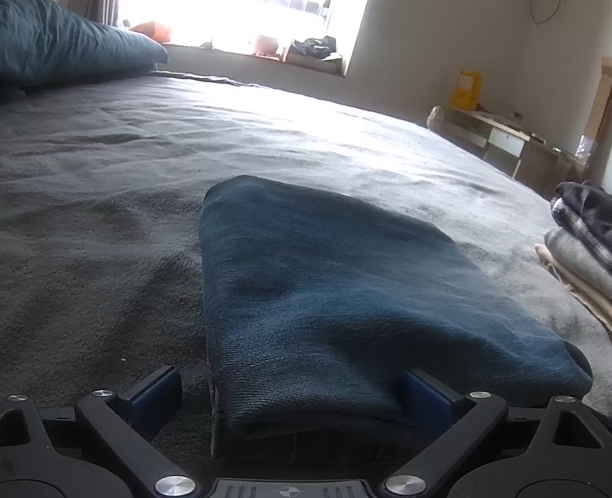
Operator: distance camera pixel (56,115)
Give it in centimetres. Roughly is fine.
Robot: roughly 58 cm
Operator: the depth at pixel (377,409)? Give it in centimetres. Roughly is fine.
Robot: roughly 12 cm
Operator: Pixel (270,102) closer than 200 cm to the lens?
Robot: yes
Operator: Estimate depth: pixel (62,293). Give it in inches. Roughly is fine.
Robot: roughly 8 in
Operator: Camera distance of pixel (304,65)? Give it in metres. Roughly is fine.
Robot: roughly 2.21 m
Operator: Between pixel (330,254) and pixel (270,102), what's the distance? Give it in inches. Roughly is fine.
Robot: roughly 40 in
